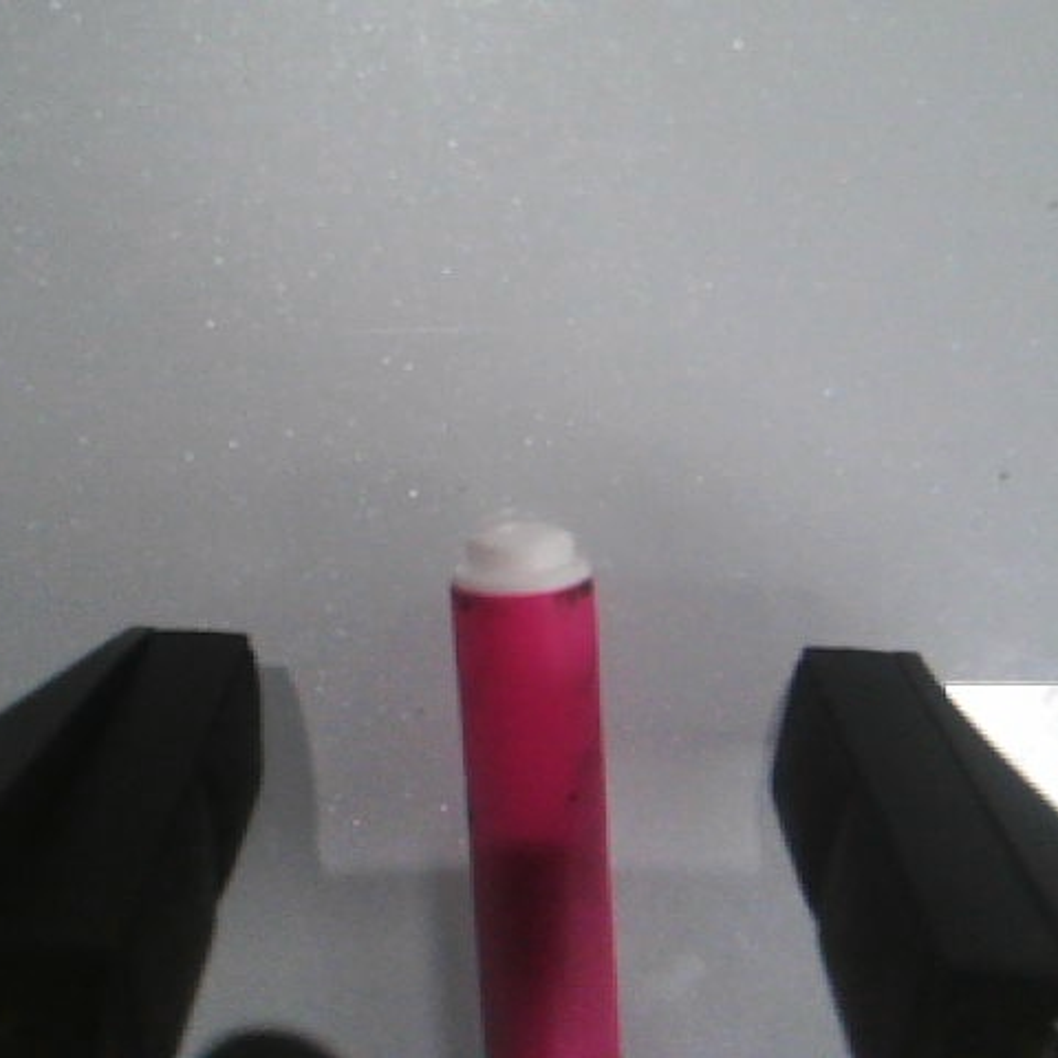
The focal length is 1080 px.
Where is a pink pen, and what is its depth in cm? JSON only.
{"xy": [521, 594], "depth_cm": 11.4}
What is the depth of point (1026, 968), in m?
0.07
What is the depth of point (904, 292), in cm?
12.3
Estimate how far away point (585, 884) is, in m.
0.12
